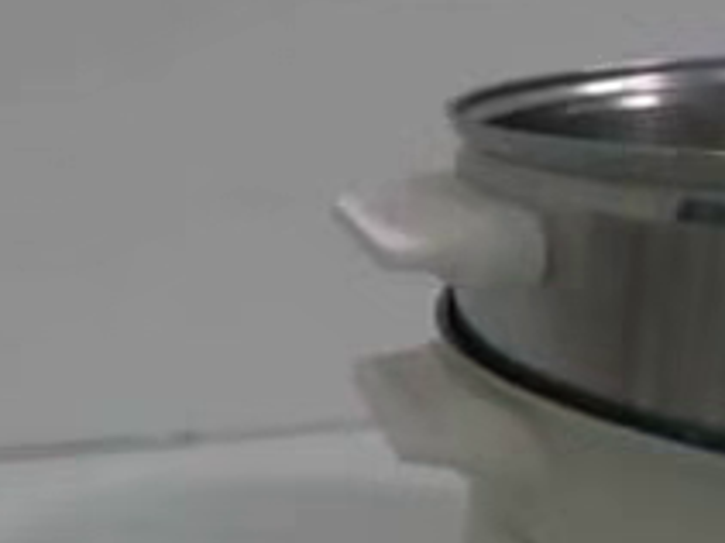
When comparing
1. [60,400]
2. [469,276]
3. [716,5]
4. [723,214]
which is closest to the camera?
[723,214]

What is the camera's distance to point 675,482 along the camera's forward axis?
304mm

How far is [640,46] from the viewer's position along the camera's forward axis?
699mm

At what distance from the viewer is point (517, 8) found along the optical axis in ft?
2.201

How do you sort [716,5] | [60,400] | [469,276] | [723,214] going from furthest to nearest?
[716,5] > [60,400] > [469,276] > [723,214]

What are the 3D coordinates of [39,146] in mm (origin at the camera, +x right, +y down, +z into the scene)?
(-179, -70, 611)

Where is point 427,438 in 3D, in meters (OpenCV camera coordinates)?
(0.018, 0.049, 0.345)

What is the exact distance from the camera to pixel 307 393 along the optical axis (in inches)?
27.26

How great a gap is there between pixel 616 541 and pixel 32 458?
0.420 m

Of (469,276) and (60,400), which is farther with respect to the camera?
(60,400)

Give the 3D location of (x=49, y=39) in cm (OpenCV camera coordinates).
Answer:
(-16.9, -12.7, 59.9)

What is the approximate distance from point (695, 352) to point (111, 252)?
40.8cm

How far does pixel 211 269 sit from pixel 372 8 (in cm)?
16.9

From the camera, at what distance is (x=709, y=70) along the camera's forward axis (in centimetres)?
49.5

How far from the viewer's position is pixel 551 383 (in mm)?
330

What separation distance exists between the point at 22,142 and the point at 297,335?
0.649ft

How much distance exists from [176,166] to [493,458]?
0.349 meters

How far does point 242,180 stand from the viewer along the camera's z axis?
64.9 centimetres

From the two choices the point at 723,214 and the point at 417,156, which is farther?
the point at 417,156

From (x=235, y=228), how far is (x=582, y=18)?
0.737ft

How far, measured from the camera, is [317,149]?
65.7 cm

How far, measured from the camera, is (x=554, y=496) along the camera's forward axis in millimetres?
334
